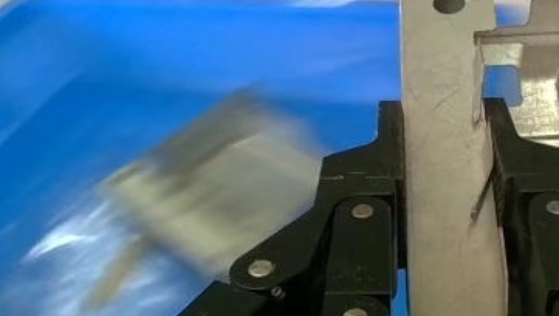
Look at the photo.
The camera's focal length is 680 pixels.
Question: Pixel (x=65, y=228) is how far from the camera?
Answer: 15.6 inches

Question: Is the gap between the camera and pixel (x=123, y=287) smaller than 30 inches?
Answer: yes

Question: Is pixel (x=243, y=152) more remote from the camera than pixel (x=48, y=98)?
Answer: no

